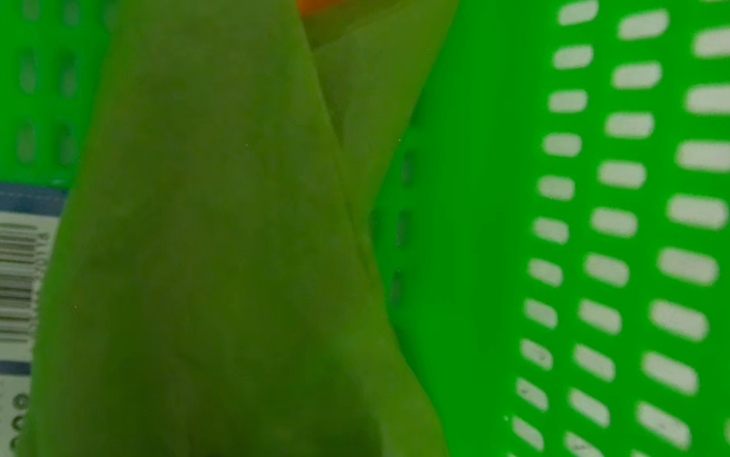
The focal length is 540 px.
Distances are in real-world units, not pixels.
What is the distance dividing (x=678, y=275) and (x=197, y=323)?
7.0 centimetres

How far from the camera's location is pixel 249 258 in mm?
83

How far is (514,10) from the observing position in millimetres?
107

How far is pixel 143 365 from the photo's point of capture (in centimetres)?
8.1

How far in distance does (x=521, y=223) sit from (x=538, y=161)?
0.46 inches

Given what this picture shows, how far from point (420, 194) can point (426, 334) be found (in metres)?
0.028

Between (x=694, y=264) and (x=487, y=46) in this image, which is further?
(x=487, y=46)

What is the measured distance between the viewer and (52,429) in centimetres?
7.7

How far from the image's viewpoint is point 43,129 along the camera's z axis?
3.54 inches

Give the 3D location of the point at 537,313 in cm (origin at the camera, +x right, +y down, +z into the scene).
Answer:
(3.1, 1.4, 10.6)

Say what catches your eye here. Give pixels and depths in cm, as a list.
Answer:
- paper napkin [213,214]: 8.0 cm

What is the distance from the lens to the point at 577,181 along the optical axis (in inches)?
3.85

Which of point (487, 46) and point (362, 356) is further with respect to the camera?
point (487, 46)

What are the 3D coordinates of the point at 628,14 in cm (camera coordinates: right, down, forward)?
(4.0, -3.1, 8.8)

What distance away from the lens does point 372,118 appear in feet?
0.318

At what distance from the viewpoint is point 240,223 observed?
0.268 feet

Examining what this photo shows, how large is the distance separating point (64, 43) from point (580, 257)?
9.6 cm
